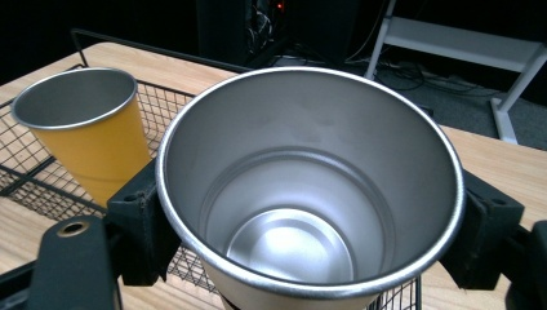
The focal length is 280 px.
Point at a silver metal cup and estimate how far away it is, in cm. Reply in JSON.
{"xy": [303, 187], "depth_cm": 12.4}
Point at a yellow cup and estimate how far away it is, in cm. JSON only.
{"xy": [84, 133], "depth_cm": 19.4}
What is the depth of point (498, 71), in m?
1.717
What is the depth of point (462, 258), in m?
0.073
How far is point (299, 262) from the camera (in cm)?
11.4
